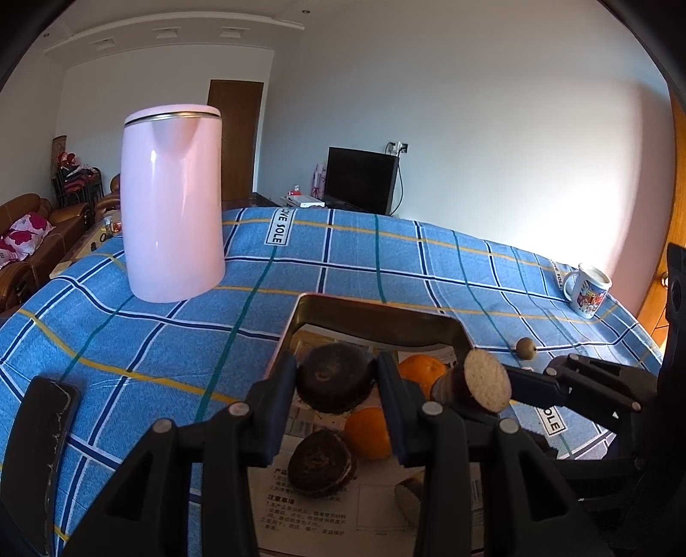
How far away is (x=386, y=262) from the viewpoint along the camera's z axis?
1.288 ft

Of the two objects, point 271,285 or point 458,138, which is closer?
point 271,285

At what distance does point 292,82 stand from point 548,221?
3.289 m

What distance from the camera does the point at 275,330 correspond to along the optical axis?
0.244 metres

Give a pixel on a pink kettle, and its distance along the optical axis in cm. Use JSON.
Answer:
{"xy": [172, 205], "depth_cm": 21.7}

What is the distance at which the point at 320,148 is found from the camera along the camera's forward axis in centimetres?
233.2

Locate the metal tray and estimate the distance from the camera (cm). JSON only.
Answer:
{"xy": [372, 317], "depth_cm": 23.2}

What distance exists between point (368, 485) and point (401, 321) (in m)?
0.143

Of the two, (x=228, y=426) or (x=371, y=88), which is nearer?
(x=228, y=426)

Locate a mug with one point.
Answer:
(589, 288)

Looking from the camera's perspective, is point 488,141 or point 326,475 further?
point 488,141

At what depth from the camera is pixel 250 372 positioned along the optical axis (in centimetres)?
19.5

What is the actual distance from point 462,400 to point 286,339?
12.5 centimetres

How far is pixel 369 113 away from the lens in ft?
5.607

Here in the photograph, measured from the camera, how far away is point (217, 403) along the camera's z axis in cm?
16.2

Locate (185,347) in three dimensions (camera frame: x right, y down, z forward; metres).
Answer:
(-0.131, 0.048, 0.199)

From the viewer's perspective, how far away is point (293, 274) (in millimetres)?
345

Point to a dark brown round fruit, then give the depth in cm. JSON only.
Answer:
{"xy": [335, 376], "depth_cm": 10.8}

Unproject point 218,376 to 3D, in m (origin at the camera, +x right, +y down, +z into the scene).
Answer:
(-0.092, 0.065, 0.183)

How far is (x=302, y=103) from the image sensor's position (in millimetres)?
2447

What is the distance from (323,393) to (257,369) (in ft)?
0.364

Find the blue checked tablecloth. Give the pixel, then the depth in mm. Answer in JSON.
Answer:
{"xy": [128, 325], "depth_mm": 205}
